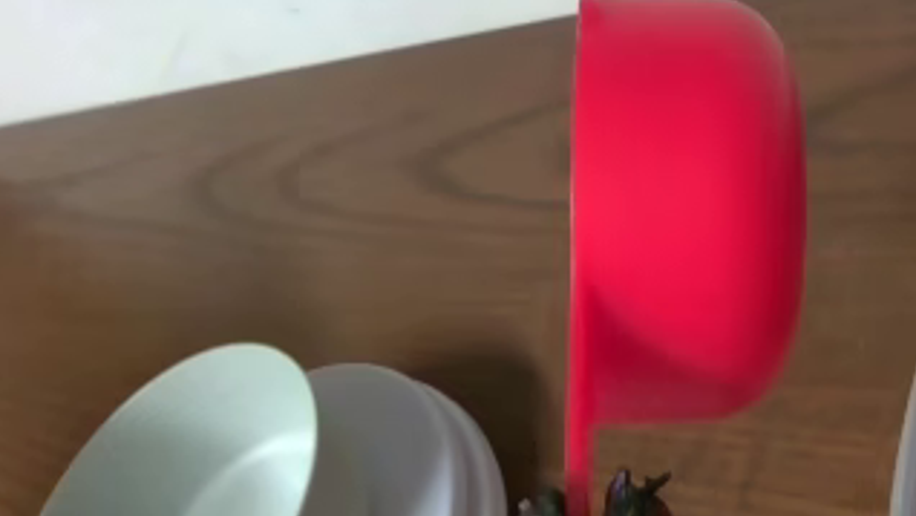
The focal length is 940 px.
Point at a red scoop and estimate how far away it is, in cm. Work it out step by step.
Location: (687, 174)
Edges: (571, 265), (799, 270)
Size in the image = sqrt((799 - 571)**2 + (270 - 265)**2) = 228 px
Physical size ~ 2.5 cm
Depth = focal length * physical size / size in the image = 940 * 2.5 / 228 = 10.3 cm
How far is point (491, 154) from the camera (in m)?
0.470
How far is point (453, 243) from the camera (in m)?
0.439
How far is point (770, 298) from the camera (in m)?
0.099
